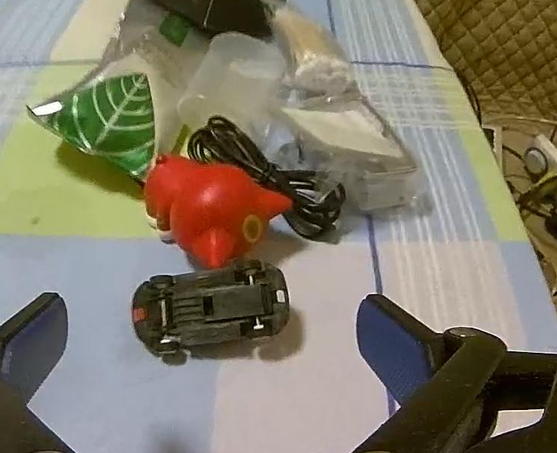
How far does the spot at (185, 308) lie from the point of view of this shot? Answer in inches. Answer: Maybe 9.3 inches.
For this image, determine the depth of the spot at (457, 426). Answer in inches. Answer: Its depth is about 2.8 inches.
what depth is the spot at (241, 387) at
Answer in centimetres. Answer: Estimated at 23.5 centimetres.
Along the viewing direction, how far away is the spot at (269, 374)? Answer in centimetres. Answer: About 24.0 centimetres from the camera.
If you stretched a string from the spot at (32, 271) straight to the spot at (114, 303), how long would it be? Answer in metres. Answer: It comes to 0.048 metres.
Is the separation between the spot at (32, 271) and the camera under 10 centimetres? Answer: No
